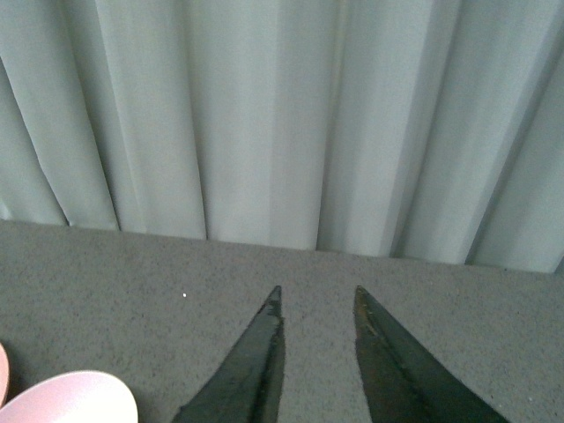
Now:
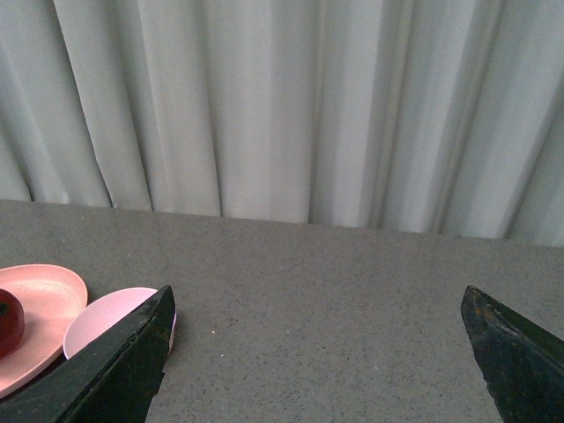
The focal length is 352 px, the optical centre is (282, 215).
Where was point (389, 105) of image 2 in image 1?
[430, 104]
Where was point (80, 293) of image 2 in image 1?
[0, 370]
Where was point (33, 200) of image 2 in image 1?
out of view
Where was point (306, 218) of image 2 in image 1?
[314, 243]
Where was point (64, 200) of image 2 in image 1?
[5, 214]
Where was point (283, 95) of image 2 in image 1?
[292, 88]
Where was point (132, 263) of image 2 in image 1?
[86, 312]
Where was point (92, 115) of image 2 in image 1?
[29, 108]
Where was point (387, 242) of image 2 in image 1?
[418, 279]
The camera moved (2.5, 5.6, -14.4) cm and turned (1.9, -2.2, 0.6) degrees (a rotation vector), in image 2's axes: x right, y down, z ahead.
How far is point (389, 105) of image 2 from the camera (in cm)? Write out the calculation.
In image 1: (430, 104)
Lens distortion: small
With the camera's turn undone = (430, 104) rotated by (-1.9, 2.2, -0.6) degrees = (443, 113)
Parallax in x = 443 - 389 = 54 px
Pixels from centre = 443 - 282 = 161 px
Depth = (focal length · move right - pixels from centre · move ahead) / parallax = (352 · 2.5 - 161 · (-14.4)) / 54 = (880 - (-2318.4)) / 54 = 3198.4 / 54 = 59.2 cm
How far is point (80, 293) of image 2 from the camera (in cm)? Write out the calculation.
In image 1: (0, 370)
Lens distortion: small
With the camera's turn undone = (0, 370) rotated by (-1.9, 2.2, -0.6) degrees = (19, 382)
Parallax in y = 382 - 293 = 89 px
Pixels from centre = 382 - 215 = 167 px
Depth = (focal length · move down - pixels from centre · move ahead) / parallax = (352 · 5.6 - 167 · (-14.4)) / 89 = (1971.2 - (-2404.8)) / 89 = 4376 / 89 = 49.2 cm
